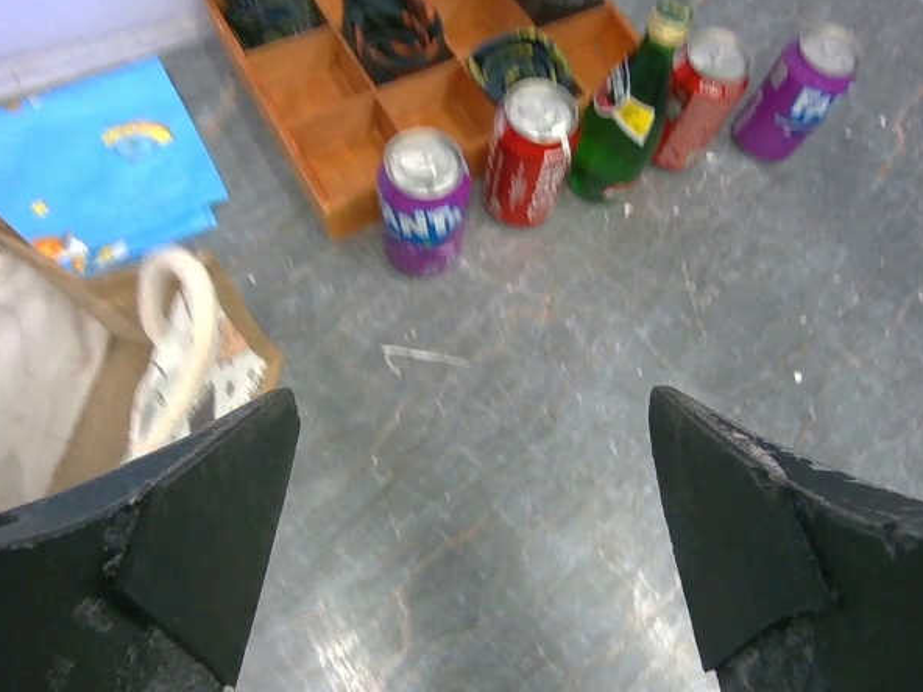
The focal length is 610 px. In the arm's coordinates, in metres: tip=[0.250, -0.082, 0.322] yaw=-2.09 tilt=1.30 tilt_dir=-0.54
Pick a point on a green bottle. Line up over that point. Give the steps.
Green bottle: at (622, 122)
Going straight down, the gripper lands at: (441, 523)
Offset right in the picture ~ 0.127 m
Offset up in the picture ~ 0.275 m
Picture right, in the arm's axes = (cos(yaw), sin(yaw)) = (cos(-2.09), sin(-2.09)) = (-0.496, -0.868)
Picture up, in the arm's axes = (-sin(yaw), cos(yaw)) = (0.868, -0.496)
Move = offset right * picture right + offset up * picture up = 0.127 * (-0.496, -0.868) + 0.275 * (0.868, -0.496) = (0.176, -0.247) m
New position = tip + move = (0.250, -0.082) + (0.176, -0.247) = (0.426, -0.329) m
Length of the move = sqrt(0.176**2 + (-0.247)**2) = 0.303 m
Lined up before moving (within 0.02 m)? 0.303 >= 0.02, so no
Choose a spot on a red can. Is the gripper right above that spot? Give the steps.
Red can: at (537, 123)
Going straight down, the gripper lands at: (441, 523)
Offset right in the picture ~ 0.060 m
Offset up in the picture ~ 0.261 m
Picture right, in the arm's axes = (cos(yaw), sin(yaw)) = (cos(-2.09), sin(-2.09)) = (-0.496, -0.868)
Picture up, in the arm's axes = (-sin(yaw), cos(yaw)) = (0.868, -0.496)
Move = offset right * picture right + offset up * picture up = 0.060 * (-0.496, -0.868) + 0.261 * (0.868, -0.496) = (0.197, -0.182) m
New position = tip + move = (0.250, -0.082) + (0.197, -0.182) = (0.447, -0.264) m
Length of the move = sqrt(0.197**2 + (-0.182)**2) = 0.268 m
Lined up (within 0.02 m)? 0.268 >= 0.02, so no
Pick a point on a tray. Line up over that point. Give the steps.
Tray: at (332, 122)
Going straight down, the gripper lands at: (441, 523)
Offset right in the picture ~ -0.100 m
Offset up in the picture ~ 0.320 m
Picture right, in the arm's axes = (cos(yaw), sin(yaw)) = (cos(-2.09), sin(-2.09)) = (-0.496, -0.868)
Picture up, in the arm's axes = (-sin(yaw), cos(yaw)) = (0.868, -0.496)
Move = offset right * picture right + offset up * picture up = -0.100 * (-0.496, -0.868) + 0.320 * (0.868, -0.496) = (0.327, -0.072) m
New position = tip + move = (0.250, -0.082) + (0.327, -0.072) = (0.577, -0.154) m
Length of the move = sqrt(0.327**2 + (-0.072)**2) = 0.335 m
Lined up before moving (within 0.02 m)? 0.335 >= 0.02, so no
